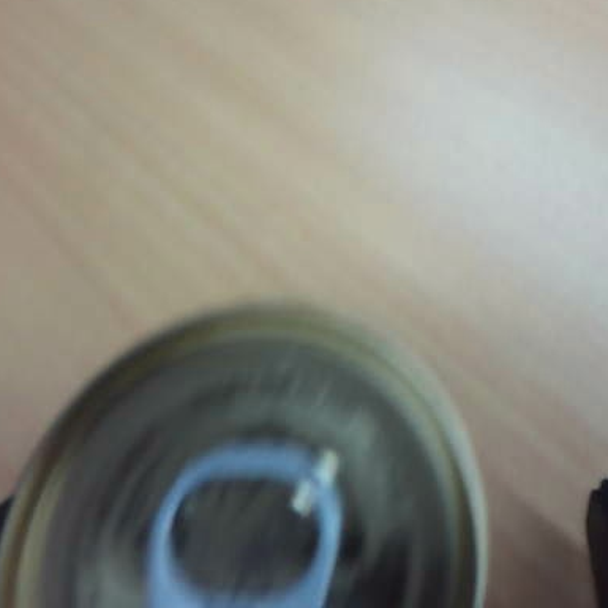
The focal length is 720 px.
Q1. You're looking through the wrist camera. How would you move to aim straight at the can beneath located at (266, 458) in inches? Number only. Use signs: + is right and up.
A1. [-0.3, 0.4]

Q2. Can you tell how far the can beneath located at (266, 458) is from the camera in inches? Number only.
A2. 3.5

